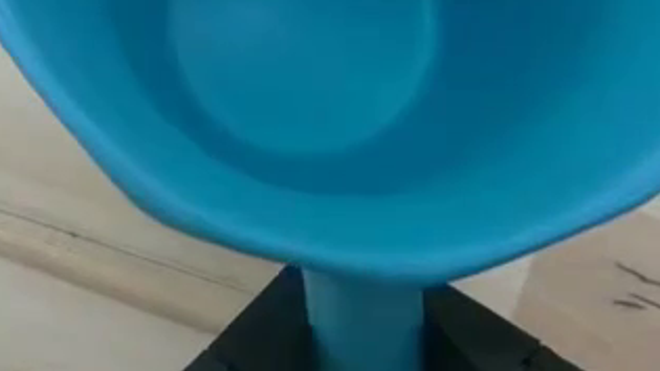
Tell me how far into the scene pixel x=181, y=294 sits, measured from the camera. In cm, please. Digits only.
16.0
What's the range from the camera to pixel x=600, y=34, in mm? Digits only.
101
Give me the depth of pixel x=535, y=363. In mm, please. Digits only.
72
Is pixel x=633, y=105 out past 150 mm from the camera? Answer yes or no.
no
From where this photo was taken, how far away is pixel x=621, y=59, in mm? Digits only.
94
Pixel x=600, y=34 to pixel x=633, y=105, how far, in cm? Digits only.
1.8
